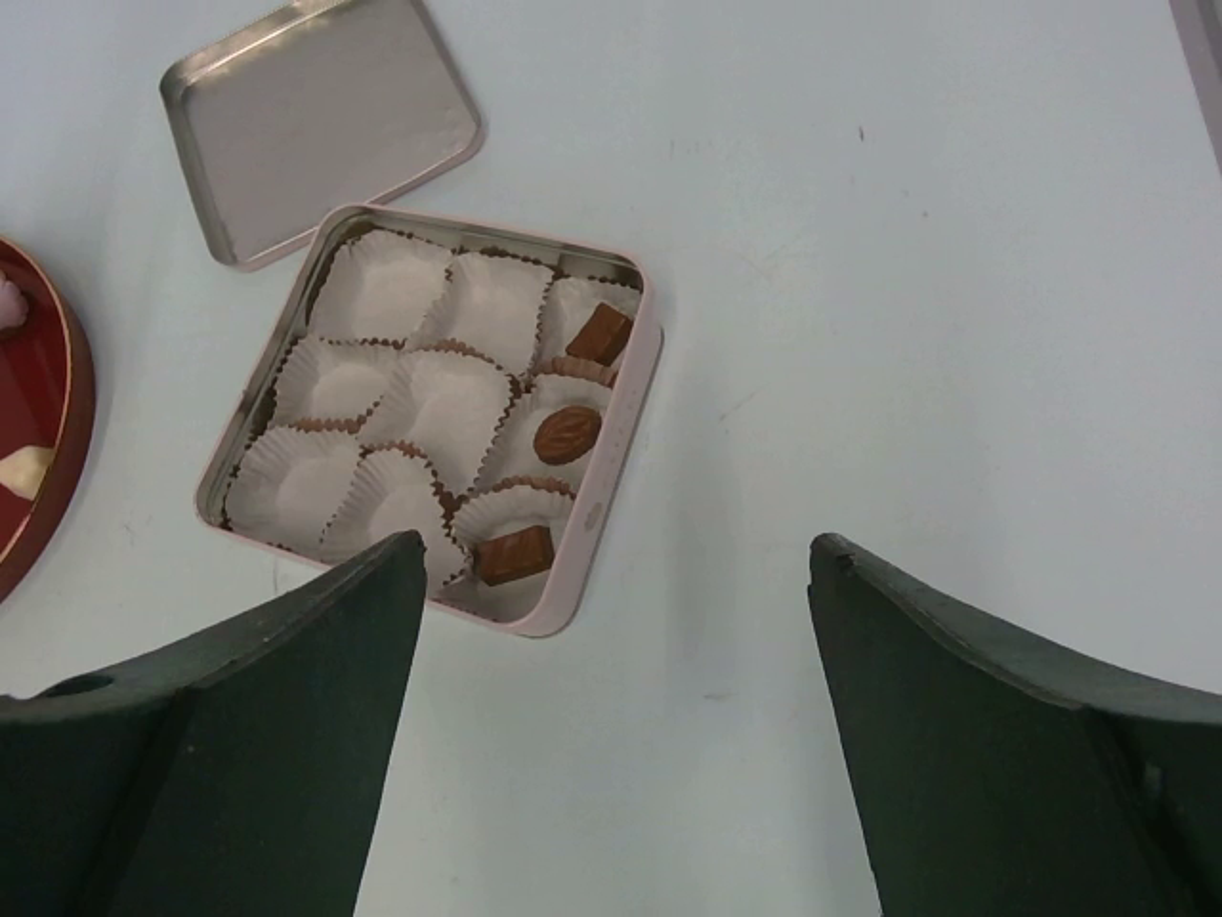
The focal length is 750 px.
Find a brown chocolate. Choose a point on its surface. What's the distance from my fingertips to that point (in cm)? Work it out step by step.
Where the fingertips would meet: at (613, 548), depth ≈ 14.9 cm
Brown chocolate: at (600, 342), depth ≈ 37.2 cm
Ahead = object depth - fingertip depth = 37.2 - 14.9 = 22.3 cm
Right of the fingertips ≈ -0.8 cm
Down from the fingertips ≈ -7.7 cm
Straight-line distance = √(ahead² + right² + down²) = √(22.3² + (-0.8)² + (-7.7)²) = 23.6 cm
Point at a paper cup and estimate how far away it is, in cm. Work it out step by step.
Pixel: (294, 476)
Edge pixels: (270, 544), (308, 432)
Size in pixels = √((308 - 270)² + (544 - 432)²) = 118 px
Real size ≈ 6.1 cm
Depth = focal length · real size / size in pixels = 750 · 6.1 / 118 = 38.8 cm
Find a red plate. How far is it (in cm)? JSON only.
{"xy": [44, 358], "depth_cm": 45.4}
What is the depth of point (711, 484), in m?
0.366
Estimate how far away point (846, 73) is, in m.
0.423
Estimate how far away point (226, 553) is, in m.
0.398
